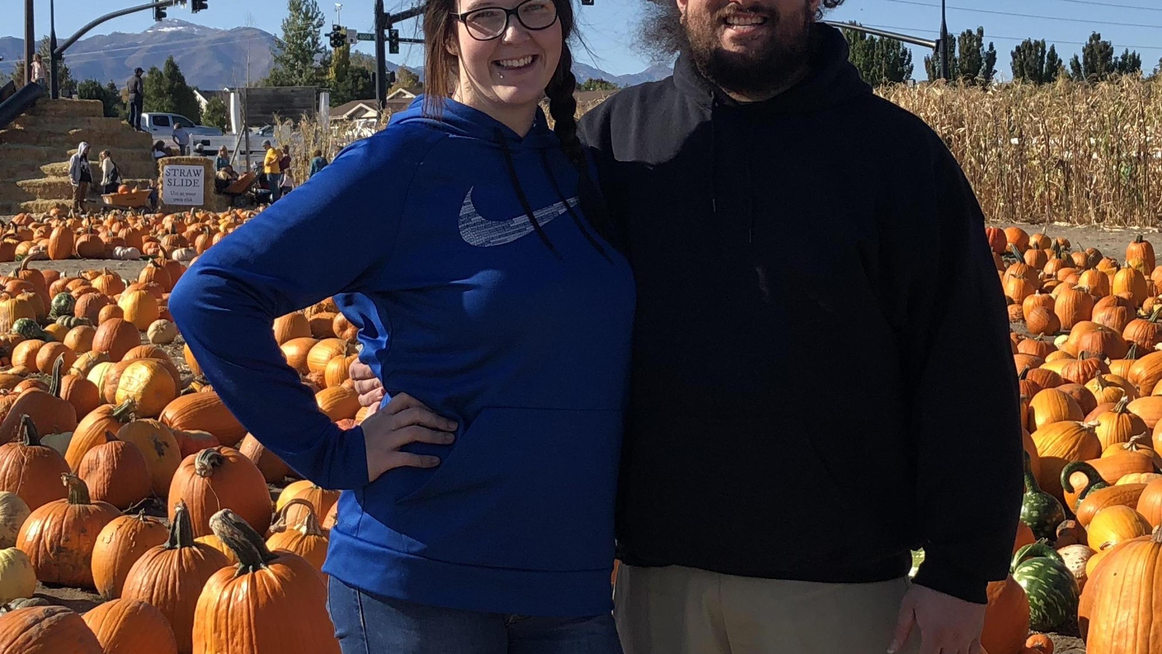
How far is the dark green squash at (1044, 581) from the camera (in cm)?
391.6
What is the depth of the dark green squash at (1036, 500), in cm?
460.9
